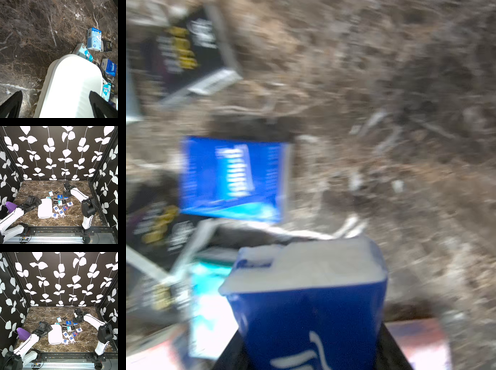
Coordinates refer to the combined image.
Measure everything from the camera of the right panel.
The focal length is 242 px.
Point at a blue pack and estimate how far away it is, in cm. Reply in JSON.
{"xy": [305, 298], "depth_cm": 6.1}
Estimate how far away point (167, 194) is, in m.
0.194
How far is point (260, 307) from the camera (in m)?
0.062
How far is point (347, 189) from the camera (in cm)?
18.4
